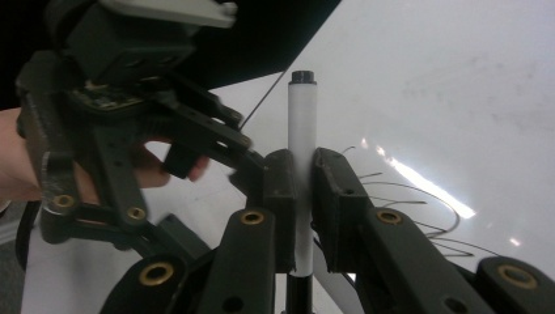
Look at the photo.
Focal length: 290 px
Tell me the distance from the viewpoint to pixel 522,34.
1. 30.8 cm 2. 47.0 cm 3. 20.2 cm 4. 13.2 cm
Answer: 3
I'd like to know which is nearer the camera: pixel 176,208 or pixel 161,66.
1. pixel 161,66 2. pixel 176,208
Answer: 1
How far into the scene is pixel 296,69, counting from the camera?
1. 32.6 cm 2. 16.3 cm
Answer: 1
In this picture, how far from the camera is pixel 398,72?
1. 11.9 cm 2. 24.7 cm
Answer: 2
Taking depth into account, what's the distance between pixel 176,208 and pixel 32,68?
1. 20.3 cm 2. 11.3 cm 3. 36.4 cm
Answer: 1
